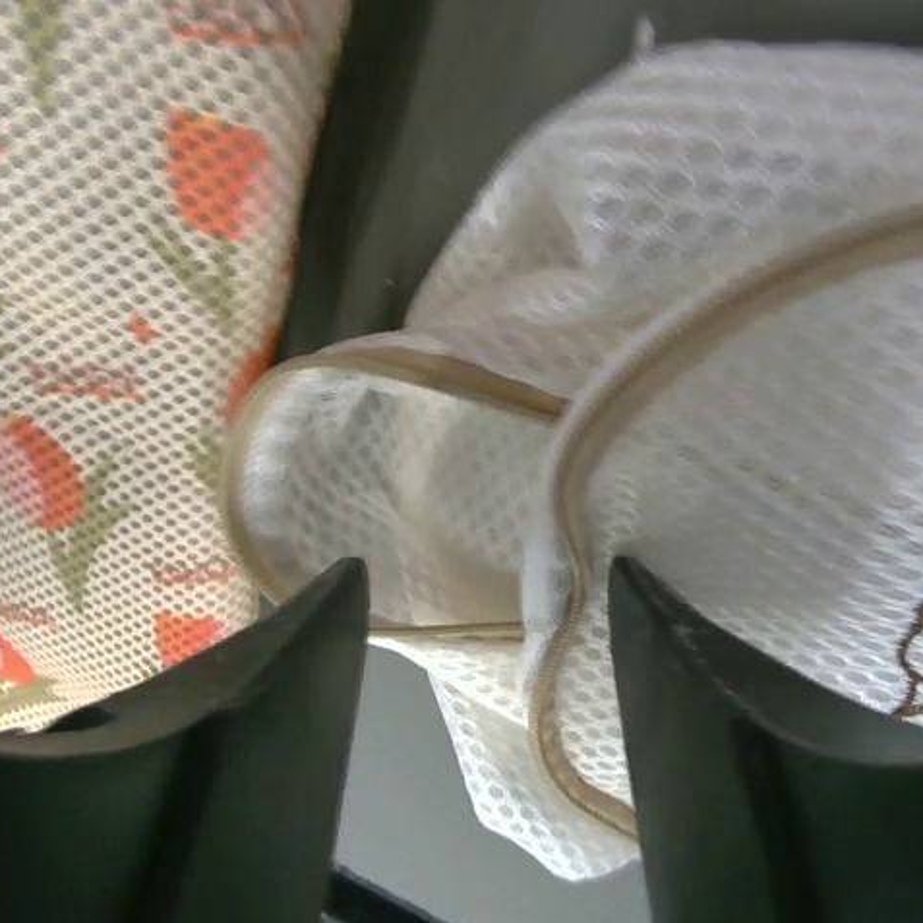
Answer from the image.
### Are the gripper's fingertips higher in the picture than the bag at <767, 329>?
No

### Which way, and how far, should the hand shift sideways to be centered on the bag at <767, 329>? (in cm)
Right by 3.7 centimeters

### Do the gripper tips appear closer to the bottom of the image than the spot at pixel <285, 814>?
No

